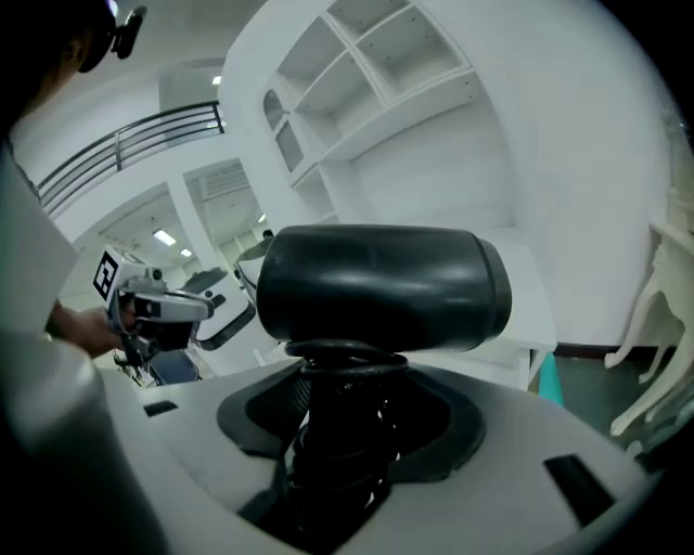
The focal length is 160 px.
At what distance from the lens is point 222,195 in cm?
253.9

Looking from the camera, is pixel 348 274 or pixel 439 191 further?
pixel 439 191

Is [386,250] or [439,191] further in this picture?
[439,191]

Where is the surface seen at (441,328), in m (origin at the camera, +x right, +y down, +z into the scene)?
(0.042, 0.023, 0.066)

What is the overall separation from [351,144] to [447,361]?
848 mm

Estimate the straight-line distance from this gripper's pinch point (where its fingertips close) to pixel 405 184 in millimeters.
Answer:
831

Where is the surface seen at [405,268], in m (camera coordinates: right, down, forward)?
(0.025, -0.004, 0.070)

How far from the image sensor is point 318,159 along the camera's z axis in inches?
26.52

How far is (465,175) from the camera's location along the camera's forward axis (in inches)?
20.08

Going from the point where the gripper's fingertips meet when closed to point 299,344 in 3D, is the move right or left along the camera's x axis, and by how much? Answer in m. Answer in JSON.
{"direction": "left", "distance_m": 0.018}

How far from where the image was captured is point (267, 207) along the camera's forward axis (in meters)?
1.84

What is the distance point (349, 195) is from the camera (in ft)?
2.66

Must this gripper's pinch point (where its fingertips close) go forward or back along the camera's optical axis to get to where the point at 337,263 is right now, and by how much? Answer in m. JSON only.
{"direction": "back", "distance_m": 0.032}

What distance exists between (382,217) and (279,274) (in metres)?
0.91

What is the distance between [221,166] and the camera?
1716 millimetres

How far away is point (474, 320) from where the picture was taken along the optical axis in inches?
2.45

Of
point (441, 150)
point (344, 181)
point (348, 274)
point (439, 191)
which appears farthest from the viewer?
point (344, 181)

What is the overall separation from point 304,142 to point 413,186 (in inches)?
22.27

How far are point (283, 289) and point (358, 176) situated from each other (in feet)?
3.18

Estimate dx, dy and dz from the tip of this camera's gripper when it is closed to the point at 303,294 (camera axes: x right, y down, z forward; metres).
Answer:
(-0.014, -0.045, -0.033)

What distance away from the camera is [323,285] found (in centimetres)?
7.3

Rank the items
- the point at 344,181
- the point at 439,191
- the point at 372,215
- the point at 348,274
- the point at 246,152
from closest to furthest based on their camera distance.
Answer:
the point at 348,274 < the point at 439,191 < the point at 344,181 < the point at 372,215 < the point at 246,152

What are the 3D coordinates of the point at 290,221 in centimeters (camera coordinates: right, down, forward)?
(-61.1, -59.0, 162.8)

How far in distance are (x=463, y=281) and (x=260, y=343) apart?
4.656 ft

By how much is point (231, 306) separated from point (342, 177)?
45.01 inches

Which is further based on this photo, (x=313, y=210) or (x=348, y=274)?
(x=313, y=210)

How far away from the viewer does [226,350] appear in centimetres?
95.9
